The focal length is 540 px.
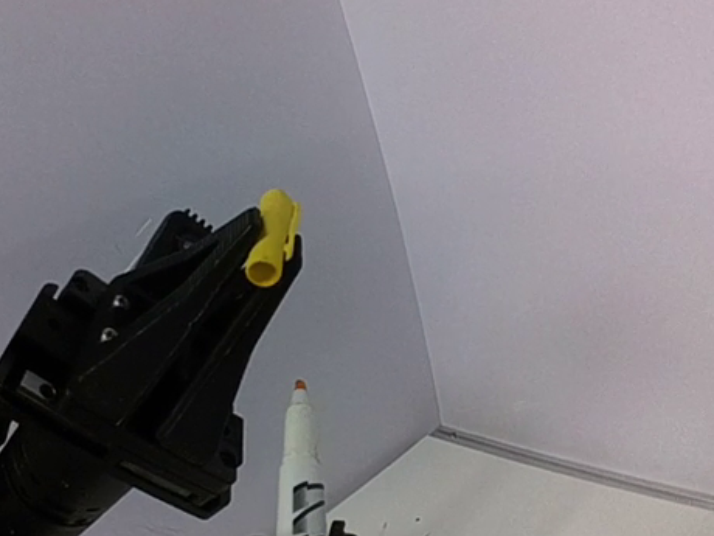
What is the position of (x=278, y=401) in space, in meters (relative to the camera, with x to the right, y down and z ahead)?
(-0.102, 0.176, 0.685)

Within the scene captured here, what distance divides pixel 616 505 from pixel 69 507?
621 mm

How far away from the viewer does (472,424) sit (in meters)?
0.832

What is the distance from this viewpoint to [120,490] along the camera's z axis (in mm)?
176

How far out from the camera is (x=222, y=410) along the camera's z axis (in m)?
0.171

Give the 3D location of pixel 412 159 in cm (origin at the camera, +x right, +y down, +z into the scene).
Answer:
(7.9, -15.4, 74.9)

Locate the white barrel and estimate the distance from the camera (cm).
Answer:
(300,494), 10.0 cm

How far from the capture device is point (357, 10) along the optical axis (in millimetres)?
712

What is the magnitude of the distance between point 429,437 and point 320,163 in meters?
0.463

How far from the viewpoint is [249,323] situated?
0.559 ft

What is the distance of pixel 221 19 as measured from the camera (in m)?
0.603

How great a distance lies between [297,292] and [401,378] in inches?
9.85

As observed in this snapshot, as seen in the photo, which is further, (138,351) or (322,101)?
(322,101)

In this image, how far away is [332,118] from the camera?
2.397 ft

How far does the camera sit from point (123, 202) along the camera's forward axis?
1.764 ft

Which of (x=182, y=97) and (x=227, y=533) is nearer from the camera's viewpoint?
(x=182, y=97)

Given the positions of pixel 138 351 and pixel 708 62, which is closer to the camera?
pixel 138 351

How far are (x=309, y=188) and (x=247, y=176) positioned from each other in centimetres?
9.8
